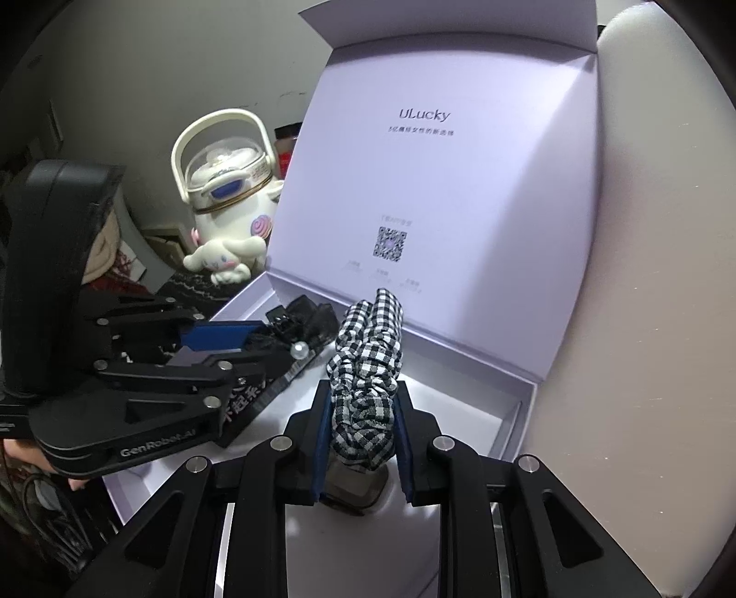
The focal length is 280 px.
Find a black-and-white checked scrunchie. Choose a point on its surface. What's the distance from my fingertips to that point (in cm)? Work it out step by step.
Where the fingertips would meet: at (365, 392), depth ≈ 12.9 cm
Black-and-white checked scrunchie: at (364, 370), depth ≈ 11.3 cm
Ahead = object depth - fingertip depth = 11.3 - 12.9 = -1.6 cm
Right of the fingertips ≈ -0.1 cm
Down from the fingertips ≈ -1.4 cm
Straight-line distance = sqrt(ahead^2 + right^2 + down^2) = sqrt((-1.6)^2 + (-0.1)^2 + (-1.4)^2) = 2.1 cm
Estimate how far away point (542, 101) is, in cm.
10.3
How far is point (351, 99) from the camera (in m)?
0.170
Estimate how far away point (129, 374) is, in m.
0.085
